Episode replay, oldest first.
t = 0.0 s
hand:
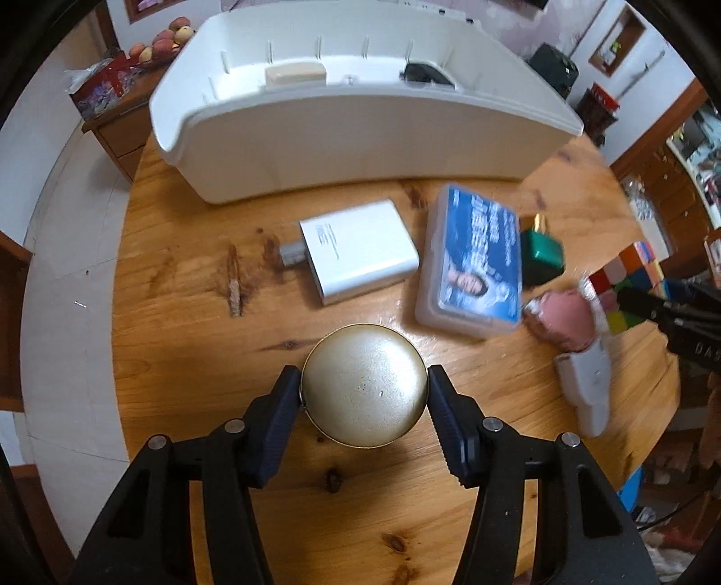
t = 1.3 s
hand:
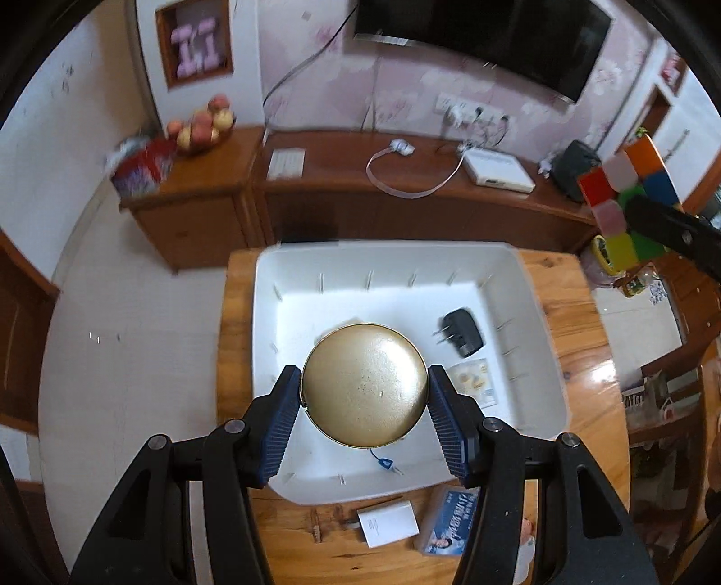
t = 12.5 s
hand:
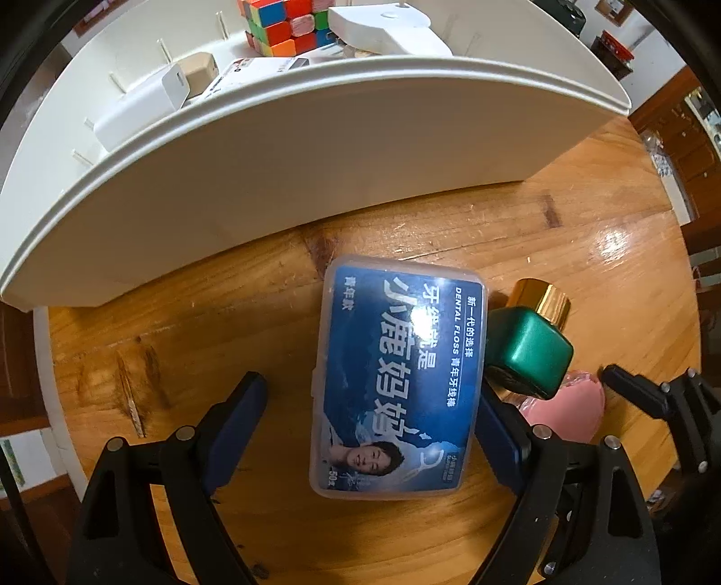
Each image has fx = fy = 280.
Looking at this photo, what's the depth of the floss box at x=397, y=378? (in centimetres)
I'd say 8.4 centimetres.

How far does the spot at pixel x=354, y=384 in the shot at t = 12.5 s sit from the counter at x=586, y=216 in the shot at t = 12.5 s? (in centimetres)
Straight line: 17.9 centimetres.

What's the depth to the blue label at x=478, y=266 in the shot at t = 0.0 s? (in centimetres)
14.0 centimetres or so.

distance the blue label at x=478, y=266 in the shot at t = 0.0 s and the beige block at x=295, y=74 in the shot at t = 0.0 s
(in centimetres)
~22.9 centimetres

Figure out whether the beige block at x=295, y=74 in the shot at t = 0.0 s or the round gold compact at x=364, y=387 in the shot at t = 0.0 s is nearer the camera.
The round gold compact is the nearer one.

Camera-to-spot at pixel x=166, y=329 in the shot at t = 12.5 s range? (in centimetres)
Its depth is about 11.3 centimetres.

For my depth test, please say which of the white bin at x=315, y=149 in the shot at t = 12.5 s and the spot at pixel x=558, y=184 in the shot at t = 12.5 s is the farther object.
The spot at pixel x=558, y=184 in the shot at t = 12.5 s is further away.

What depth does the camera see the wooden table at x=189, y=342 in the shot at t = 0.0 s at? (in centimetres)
I'd say 13.9 centimetres.

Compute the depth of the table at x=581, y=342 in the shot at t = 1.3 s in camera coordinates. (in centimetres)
Maybe 35.5 centimetres.

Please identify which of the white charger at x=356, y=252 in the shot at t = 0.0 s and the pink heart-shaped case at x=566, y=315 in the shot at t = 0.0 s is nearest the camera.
the white charger

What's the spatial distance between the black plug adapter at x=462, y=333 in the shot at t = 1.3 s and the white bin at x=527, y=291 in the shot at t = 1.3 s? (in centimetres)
My estimate is 9.6 centimetres.

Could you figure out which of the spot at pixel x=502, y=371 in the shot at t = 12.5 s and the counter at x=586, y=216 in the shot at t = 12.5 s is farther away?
Looks like the counter at x=586, y=216 in the shot at t = 12.5 s.

